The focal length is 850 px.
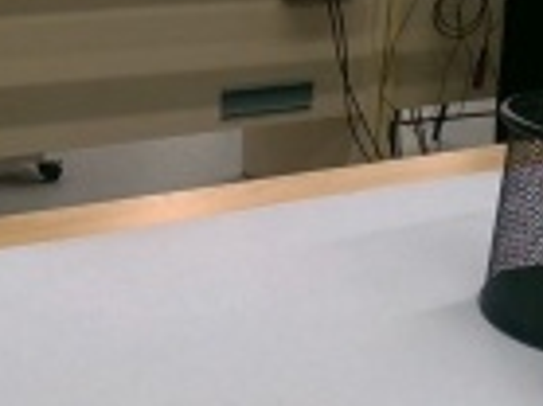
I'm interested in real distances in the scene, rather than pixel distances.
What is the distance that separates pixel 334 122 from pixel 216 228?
1.401 metres

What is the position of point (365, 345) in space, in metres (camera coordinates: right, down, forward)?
(0.040, 0.064, 0.387)

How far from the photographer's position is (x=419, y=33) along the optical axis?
1.836 m

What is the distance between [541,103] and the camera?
0.417 m

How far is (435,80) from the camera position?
1.907m

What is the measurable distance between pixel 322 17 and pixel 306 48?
0.223 ft

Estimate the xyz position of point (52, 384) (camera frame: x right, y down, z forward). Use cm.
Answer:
(-9.0, 7.5, 34.0)

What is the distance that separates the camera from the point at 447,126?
7.053 feet

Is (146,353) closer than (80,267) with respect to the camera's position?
Yes

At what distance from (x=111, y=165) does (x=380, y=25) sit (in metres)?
0.959

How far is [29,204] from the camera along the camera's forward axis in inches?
81.83

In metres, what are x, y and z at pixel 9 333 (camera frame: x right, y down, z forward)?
(-0.119, 0.060, 0.375)

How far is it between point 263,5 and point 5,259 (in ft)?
4.158

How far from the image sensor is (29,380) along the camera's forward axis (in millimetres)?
341

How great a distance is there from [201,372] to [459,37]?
1.646 m

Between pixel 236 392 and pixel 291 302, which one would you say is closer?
pixel 236 392

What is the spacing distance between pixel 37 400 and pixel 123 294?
9.5 cm

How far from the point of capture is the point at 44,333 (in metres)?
0.377

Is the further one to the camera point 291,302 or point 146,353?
point 291,302

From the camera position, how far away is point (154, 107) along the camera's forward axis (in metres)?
1.623

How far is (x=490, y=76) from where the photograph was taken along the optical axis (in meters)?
1.943
